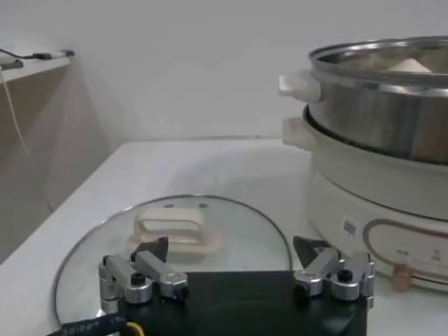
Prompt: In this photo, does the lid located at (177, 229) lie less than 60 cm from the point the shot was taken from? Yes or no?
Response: yes

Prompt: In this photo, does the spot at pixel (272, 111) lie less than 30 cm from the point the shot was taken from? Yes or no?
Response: no

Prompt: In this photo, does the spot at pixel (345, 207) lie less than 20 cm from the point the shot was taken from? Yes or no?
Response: no

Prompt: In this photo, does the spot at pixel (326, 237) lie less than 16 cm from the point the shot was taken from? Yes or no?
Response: no

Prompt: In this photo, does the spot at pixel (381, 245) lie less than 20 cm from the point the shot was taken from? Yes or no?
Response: no

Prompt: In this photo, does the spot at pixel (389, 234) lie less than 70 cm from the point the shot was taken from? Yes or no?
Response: yes

